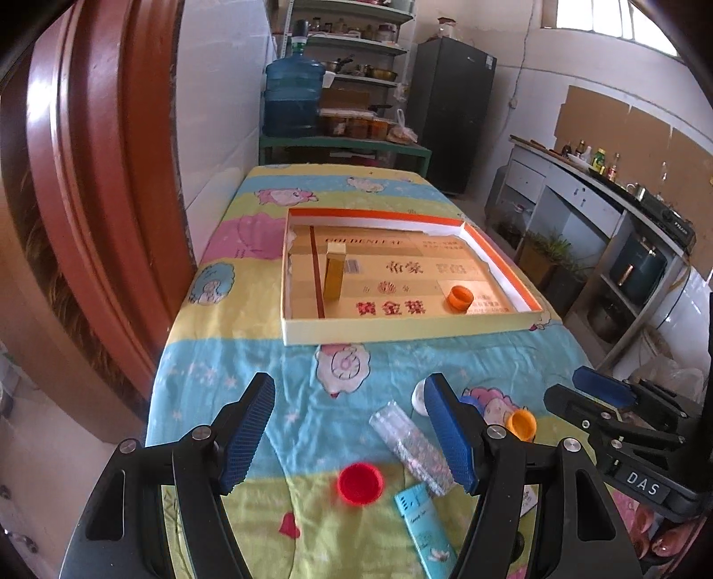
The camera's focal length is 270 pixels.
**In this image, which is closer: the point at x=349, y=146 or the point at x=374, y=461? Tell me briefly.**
Closer: the point at x=374, y=461

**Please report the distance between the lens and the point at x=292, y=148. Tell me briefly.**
172.8 cm, roughly.

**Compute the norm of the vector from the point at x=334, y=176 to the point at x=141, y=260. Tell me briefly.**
Around 54.4 cm.

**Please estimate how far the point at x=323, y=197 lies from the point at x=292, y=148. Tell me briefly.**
Looks like 157.2 cm.

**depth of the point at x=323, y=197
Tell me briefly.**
Maybe 50.9 cm.

